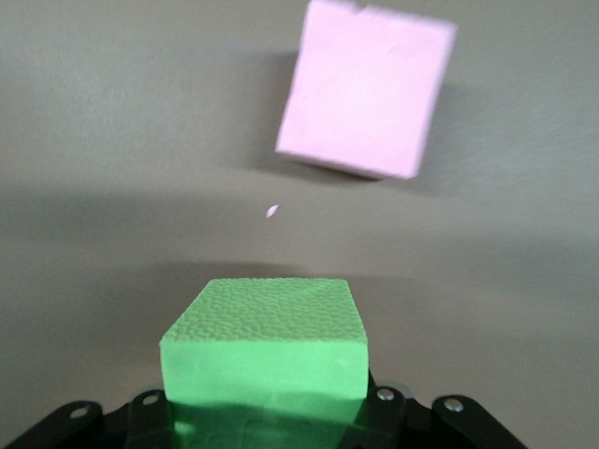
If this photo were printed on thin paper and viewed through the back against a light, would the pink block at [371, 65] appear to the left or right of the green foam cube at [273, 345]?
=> Left.
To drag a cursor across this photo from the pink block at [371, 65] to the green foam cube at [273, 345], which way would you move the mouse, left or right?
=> Left.
